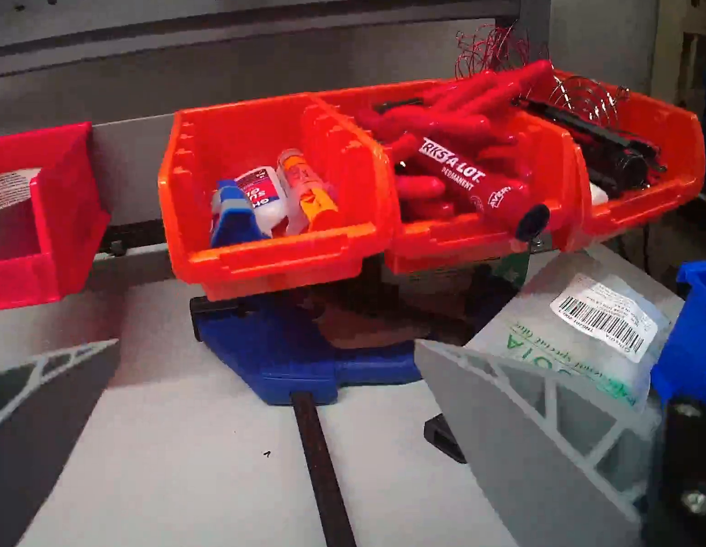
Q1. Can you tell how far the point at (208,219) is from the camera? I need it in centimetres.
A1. 22.4

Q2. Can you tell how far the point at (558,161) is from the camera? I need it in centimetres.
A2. 23.6

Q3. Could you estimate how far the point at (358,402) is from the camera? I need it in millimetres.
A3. 281

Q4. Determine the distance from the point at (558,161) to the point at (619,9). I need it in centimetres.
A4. 45.1

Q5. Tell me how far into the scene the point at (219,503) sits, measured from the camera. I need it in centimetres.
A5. 22.1

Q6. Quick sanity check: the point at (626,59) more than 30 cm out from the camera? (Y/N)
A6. Y.

